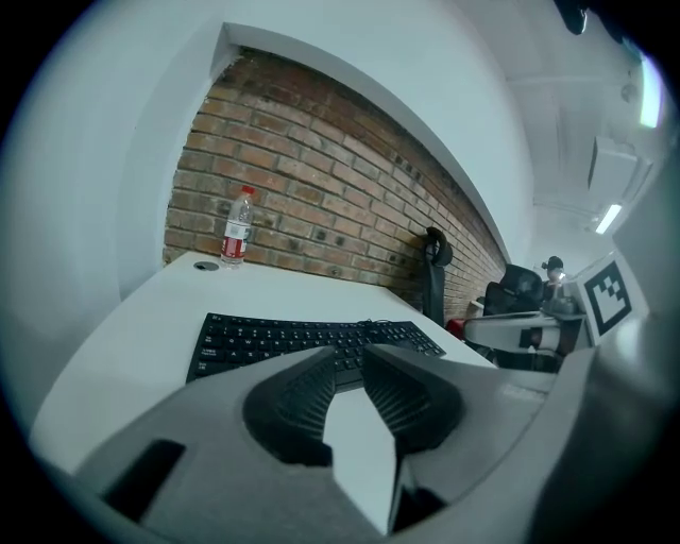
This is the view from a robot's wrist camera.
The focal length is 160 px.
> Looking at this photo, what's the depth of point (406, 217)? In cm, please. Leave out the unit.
69.4
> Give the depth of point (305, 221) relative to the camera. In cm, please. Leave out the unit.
51.4
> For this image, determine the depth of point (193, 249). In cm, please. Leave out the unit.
38.4
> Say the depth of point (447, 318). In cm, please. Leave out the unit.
129.2
